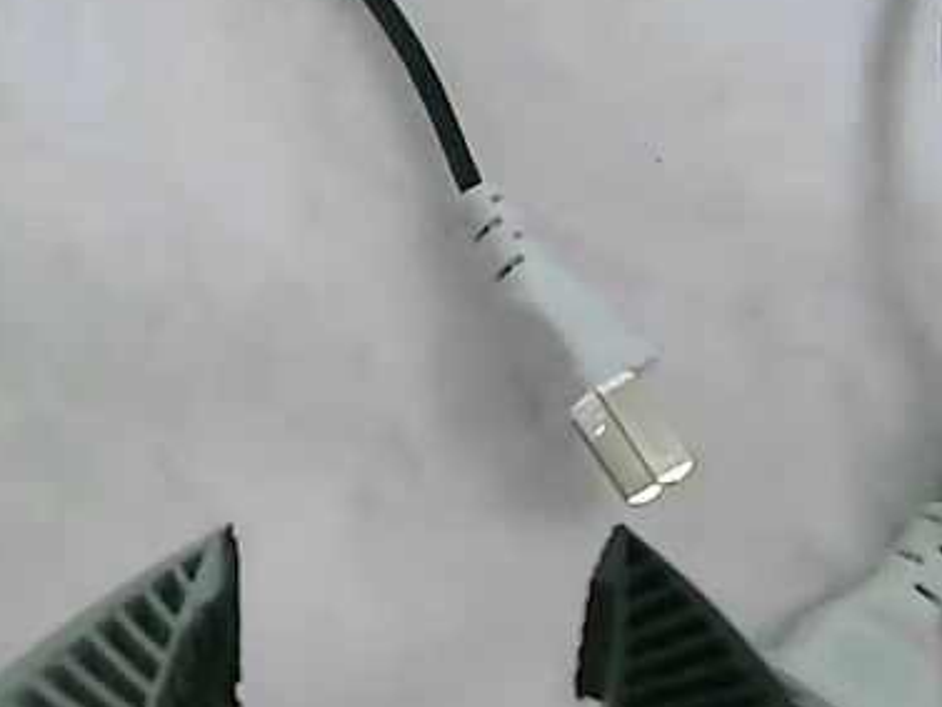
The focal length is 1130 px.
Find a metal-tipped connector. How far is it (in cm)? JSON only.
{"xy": [623, 430], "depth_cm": 16.0}
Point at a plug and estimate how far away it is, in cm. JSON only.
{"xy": [580, 351], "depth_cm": 15.9}
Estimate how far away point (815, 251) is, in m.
0.179
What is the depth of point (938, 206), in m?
0.179
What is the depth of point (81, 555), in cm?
17.8
